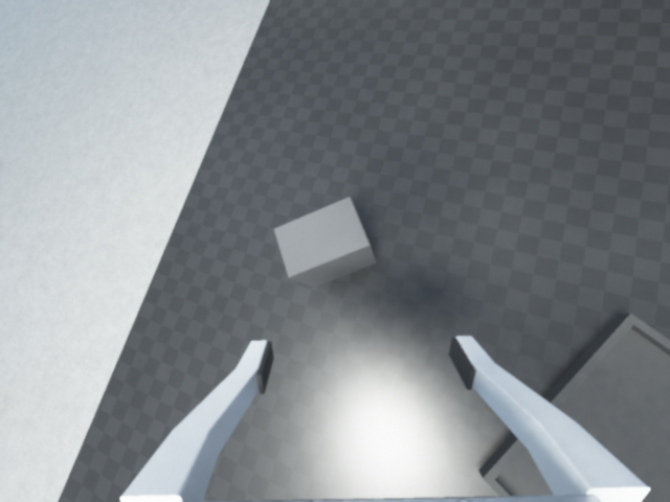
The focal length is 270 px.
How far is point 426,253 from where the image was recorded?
0.265 m

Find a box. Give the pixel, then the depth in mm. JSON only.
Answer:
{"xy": [325, 244], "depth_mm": 211}

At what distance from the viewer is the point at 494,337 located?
23.6cm

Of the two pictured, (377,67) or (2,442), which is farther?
(2,442)

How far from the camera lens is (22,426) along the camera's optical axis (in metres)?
1.288

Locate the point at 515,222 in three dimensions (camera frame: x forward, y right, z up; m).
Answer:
(0.254, 0.171, 0.027)

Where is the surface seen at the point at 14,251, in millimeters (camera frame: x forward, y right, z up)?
(1578, -1880, -3)

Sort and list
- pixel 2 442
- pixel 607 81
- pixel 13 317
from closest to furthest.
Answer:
pixel 607 81 → pixel 2 442 → pixel 13 317

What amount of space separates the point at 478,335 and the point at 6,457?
2158mm

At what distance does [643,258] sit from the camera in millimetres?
226

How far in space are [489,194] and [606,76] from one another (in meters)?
0.167

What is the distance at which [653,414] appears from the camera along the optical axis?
0.200m

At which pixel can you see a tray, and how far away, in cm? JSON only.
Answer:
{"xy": [608, 409], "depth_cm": 20.6}

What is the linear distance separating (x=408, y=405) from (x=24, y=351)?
2063mm

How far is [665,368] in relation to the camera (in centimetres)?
20.5

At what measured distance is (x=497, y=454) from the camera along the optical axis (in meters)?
0.212

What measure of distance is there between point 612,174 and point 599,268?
9.1 cm

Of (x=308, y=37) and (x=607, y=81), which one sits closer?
(x=607, y=81)

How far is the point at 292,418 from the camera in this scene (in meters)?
0.255
